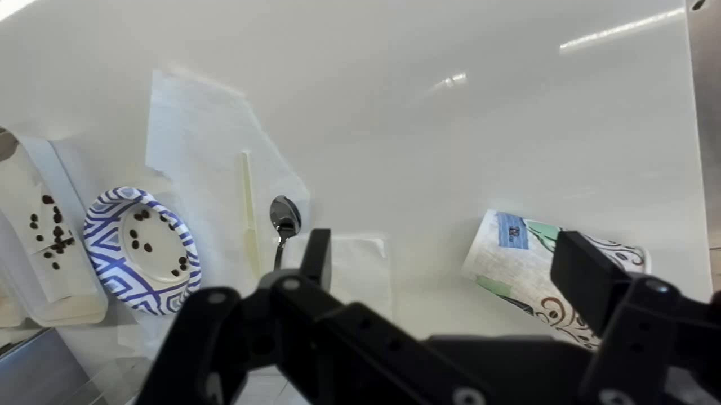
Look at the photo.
camera-nearest of the spot at (256, 381) and the spot at (688, 181): the spot at (688, 181)
camera-nearest of the cup near (519, 264) and the spot at (38, 283): the cup near (519, 264)
camera-nearest of the spot at (476, 364) and the spot at (107, 361): the spot at (476, 364)
camera-nearest of the spot at (106, 130) and the spot at (307, 34): the spot at (307, 34)
the cup near (519, 264)–the spot at (476, 364) distance: 232 millimeters
Euclidean distance the spot at (106, 130) to the spot at (38, 283): 255 millimeters
the spot at (307, 34) distance from the spot at (107, 361): 541 millimeters
